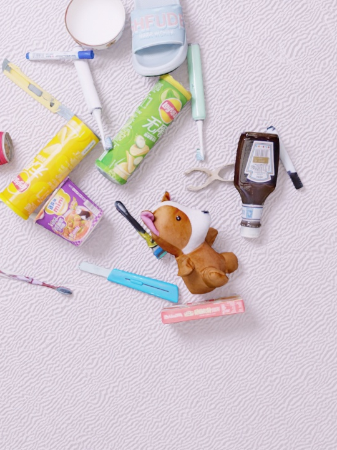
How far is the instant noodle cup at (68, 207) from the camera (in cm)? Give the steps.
Opposite edges: (69, 178), (37, 224)
True span across the line of sight ≈ 10.6 cm
Span in pixels = √((69 - 37)² + (224 - 178)²) = 56 px
Focal length ≈ 570 px
Distance from the camera = focal length × true span / span in pixels = 570 × 10.6 / 56 = 107.9 cm
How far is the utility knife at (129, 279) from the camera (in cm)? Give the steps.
Opposite edges: (81, 262), (178, 295)
True span across the line of sight ≈ 19.9 cm
Span in pixels = √((178 - 81)² + (295 - 262)²) = 102 px
Distance from the camera = focal length × true span / span in pixels = 570 × 19.9 / 102 = 111.2 cm
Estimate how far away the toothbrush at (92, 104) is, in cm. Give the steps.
Opposite edges: (79, 59), (108, 150)
True span across the line of sight ≈ 18.0 cm
Span in pixels = √((108 - 79)² + (150 - 59)²) = 96 px
Distance from the camera = focal length × true span / span in pixels = 570 × 18.0 / 96 = 106.9 cm
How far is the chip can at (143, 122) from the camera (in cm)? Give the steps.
Opposite edges: (179, 82), (106, 177)
True span across the line of sight ≈ 22.6 cm
Span in pixels = √((179 - 106)² + (177 - 82)²) = 120 px
Distance from the camera = focal length × true span / span in pixels = 570 × 22.6 / 120 = 107.3 cm
